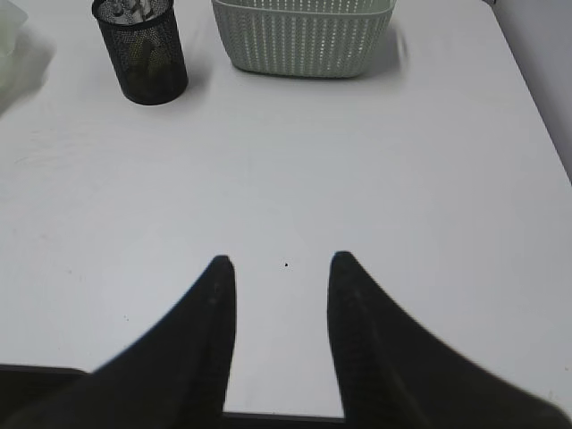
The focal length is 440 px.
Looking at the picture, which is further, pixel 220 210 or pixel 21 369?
pixel 220 210

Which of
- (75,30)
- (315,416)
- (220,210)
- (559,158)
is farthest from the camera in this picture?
(75,30)

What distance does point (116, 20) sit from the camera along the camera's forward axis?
442mm

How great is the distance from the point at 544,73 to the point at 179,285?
18.16 inches

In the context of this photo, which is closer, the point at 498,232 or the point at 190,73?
the point at 498,232

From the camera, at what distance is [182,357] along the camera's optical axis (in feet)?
0.238

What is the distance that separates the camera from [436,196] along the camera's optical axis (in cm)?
41.2

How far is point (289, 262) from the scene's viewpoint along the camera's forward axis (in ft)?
1.214

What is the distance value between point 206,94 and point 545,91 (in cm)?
38.5

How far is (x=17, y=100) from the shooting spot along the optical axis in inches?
19.18

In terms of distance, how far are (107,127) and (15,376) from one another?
251 mm

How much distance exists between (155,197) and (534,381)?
0.340 metres

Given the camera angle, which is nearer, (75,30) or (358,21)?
(358,21)

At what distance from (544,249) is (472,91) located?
0.678ft

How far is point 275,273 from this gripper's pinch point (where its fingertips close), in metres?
0.245

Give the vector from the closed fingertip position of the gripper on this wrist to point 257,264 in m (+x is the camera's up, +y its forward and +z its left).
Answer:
(-0.030, 0.248, 0.024)

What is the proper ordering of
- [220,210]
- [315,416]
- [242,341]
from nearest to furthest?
[315,416] → [242,341] → [220,210]

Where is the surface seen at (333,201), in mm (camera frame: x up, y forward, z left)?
(-3, 408, -43)

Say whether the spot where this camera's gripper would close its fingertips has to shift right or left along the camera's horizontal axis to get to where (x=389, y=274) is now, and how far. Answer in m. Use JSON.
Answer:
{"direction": "right", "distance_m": 0.085}

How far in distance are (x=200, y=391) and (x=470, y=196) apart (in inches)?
15.27

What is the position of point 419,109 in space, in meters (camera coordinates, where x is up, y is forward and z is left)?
(0.098, 0.484, -0.145)

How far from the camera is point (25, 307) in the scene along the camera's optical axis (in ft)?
1.133

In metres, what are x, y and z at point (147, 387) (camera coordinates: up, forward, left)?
(-0.027, 0.064, 0.020)

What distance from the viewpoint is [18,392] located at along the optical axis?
31.1 centimetres

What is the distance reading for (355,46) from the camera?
0.471m

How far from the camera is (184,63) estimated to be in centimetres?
50.0

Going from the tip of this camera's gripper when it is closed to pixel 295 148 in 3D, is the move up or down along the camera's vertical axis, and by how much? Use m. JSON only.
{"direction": "up", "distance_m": 0.077}
